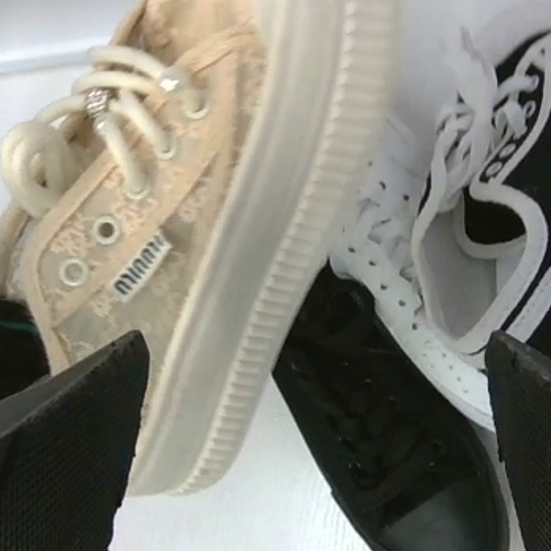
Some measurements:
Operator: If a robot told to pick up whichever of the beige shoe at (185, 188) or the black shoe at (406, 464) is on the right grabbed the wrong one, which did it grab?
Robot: The beige shoe
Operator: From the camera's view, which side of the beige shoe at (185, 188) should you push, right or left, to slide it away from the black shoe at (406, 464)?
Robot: Right
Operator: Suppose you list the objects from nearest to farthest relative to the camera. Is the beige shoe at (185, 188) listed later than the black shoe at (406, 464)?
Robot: No
